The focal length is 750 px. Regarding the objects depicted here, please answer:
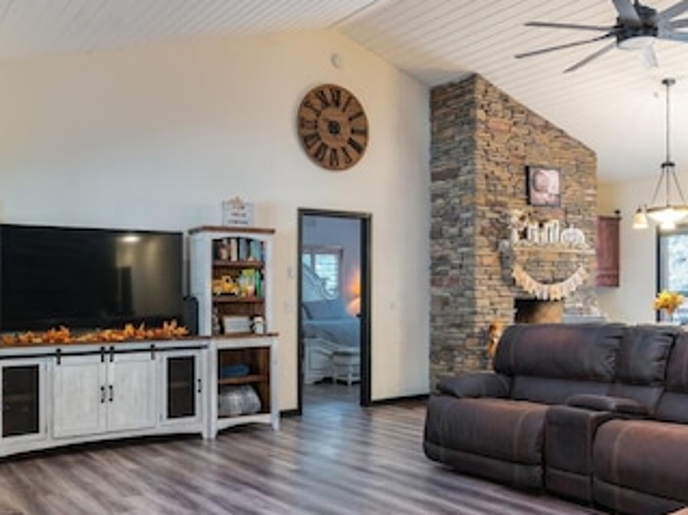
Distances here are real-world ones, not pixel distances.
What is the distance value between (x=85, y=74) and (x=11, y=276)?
1792mm

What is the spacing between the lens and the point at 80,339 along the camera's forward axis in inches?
224

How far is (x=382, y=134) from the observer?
26.4 ft

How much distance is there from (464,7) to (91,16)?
131 inches

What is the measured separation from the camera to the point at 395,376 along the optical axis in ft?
26.4

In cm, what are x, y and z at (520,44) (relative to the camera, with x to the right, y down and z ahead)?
(166, -202, 710)

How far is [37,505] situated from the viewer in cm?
432

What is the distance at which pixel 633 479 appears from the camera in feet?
13.1

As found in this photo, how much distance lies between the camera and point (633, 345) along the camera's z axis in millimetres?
4767

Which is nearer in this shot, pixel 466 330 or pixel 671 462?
pixel 671 462

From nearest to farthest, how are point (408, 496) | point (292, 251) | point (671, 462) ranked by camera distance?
point (671, 462) < point (408, 496) < point (292, 251)

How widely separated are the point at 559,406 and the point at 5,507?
10.8ft

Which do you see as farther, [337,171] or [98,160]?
[337,171]

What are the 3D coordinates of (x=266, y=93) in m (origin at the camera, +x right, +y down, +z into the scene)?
(-0.75, -1.58, 7.17)

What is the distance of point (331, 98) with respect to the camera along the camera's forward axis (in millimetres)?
7607

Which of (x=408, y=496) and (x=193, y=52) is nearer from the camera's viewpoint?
(x=408, y=496)

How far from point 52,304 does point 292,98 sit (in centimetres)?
305

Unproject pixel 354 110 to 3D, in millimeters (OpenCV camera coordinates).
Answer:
(107, -1531, 7805)

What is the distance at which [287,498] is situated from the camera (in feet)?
14.8

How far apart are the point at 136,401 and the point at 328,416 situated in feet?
6.72

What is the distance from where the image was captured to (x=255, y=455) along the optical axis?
562cm

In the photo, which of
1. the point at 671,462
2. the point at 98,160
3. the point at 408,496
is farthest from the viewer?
the point at 98,160

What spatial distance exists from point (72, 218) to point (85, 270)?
1.53 ft
